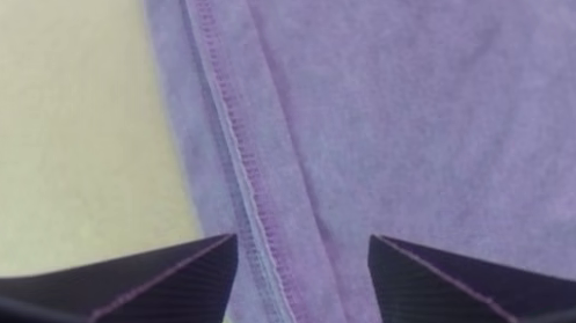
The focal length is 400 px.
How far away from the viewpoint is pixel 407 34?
156 mm

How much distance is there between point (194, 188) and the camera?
0.145 metres

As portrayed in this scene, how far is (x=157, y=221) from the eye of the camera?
0.470ft

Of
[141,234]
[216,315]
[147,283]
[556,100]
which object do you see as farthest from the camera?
[556,100]

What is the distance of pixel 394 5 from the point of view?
0.155 meters

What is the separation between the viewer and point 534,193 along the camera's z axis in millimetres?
166

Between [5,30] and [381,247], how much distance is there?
0.168m

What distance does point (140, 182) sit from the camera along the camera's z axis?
0.467ft

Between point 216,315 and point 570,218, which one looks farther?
point 570,218

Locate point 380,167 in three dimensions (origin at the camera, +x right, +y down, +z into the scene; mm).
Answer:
(36, 2, 155)

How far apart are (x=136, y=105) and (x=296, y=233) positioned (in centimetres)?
7.7

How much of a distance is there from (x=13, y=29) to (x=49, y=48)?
2.3 centimetres

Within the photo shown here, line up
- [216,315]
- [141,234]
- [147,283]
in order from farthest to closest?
[141,234] > [216,315] > [147,283]

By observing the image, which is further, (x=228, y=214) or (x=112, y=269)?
(x=228, y=214)

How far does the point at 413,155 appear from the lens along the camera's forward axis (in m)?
0.157

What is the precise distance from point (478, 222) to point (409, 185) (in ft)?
0.128

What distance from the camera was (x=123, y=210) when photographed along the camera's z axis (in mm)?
141

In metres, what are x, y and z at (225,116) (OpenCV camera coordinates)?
(-0.023, -0.017, 0.146)

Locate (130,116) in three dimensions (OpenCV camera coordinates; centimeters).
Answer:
(-5.9, -1.6, 14.2)

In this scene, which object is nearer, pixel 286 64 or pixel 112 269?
pixel 112 269

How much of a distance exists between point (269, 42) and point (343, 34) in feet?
0.098

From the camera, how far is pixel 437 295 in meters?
0.066

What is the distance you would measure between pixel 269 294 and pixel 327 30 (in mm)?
106
